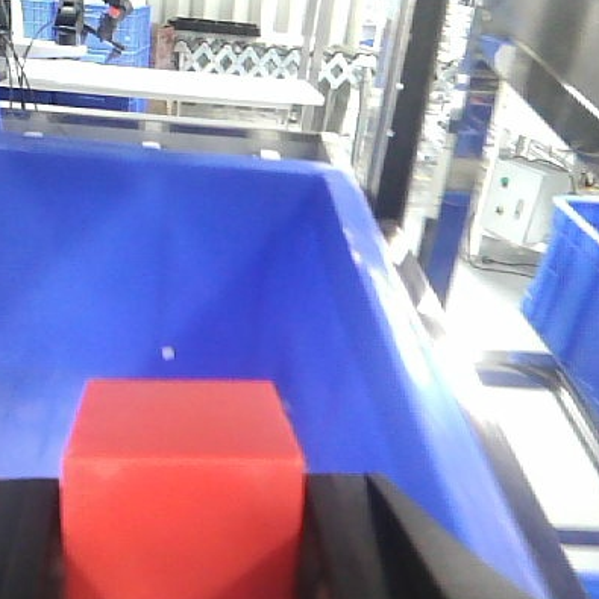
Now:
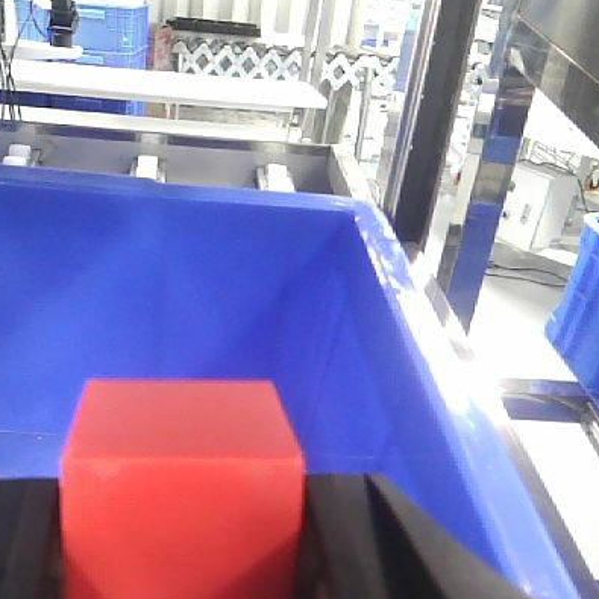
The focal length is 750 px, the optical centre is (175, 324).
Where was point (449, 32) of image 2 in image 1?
[424, 28]
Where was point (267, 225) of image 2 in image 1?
[254, 188]
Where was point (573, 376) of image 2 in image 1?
[546, 348]
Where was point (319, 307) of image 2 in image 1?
[298, 258]
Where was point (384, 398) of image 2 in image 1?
[345, 320]
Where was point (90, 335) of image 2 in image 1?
[102, 285]
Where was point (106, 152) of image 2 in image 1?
[113, 139]
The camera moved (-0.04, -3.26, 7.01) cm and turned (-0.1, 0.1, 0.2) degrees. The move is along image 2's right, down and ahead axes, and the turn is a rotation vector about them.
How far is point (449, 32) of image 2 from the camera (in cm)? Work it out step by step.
In image 1: (424, 28)
Lens distortion: small
With the camera's turn undone = (424, 28) rotated by (0.1, -0.1, -0.2) degrees = (422, 26)
Parallax in x = 422 - 449 = -27 px
Pixels from centre = 422 - 175 = 247 px
Depth = (focal length × move right - pixels from centre × move ahead) / parallax = (750 × (-0.04) - 247 × 7.01) / (-27) = (-30 - 1731.47) / (-27) = -1761.47 / (-27) = 65.2 cm
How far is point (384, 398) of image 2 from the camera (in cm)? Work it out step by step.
In image 1: (345, 320)
Lens distortion: small
With the camera's turn undone = (345, 320) rotated by (0.1, -0.1, -0.2) degrees = (344, 318)
Parallax in y = 318 - 398 = -80 px
Pixels from centre = 318 - 324 = -6 px
Depth = (focal length × move down - pixels from centre × move ahead) / parallax = (750 × (-3.26) - (-6) × 7.01) / (-80) = (-2445 - (-42.06)) / (-80) = -2402.94 / (-80) = 30.0 cm
